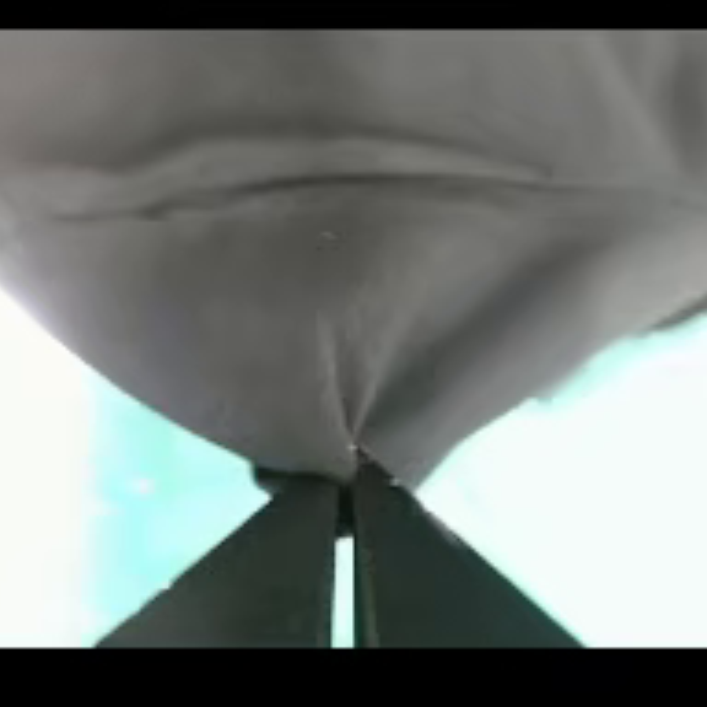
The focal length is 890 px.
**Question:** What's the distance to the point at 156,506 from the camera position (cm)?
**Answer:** 33.0 cm

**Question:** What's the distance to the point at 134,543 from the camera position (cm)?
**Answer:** 33.2 cm

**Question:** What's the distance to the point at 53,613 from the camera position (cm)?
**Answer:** 33.1 cm

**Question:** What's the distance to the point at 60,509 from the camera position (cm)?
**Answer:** 32.1 cm

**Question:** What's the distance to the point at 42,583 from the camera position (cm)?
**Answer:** 32.6 cm

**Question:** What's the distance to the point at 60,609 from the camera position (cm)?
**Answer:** 33.1 cm

